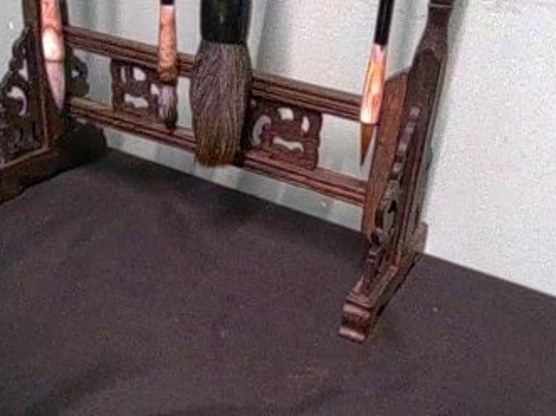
**Give me the depth of the surface at (445, 356). Report lengths in m.**
Approximately 0.32m

**How much distance separates the camera from the surface at (432, 44), in m?**
Approximately 0.30m

**What distance separates the surface at (24, 81) from the camera, in m?**
Approximately 0.41m

**Does the surface at (93, 408) sit beyond the 0.68m mark from the camera? Return a boolean.**
False

**The surface at (24, 81) to the surface at (419, 91), how far, in m?**
Approximately 0.25m

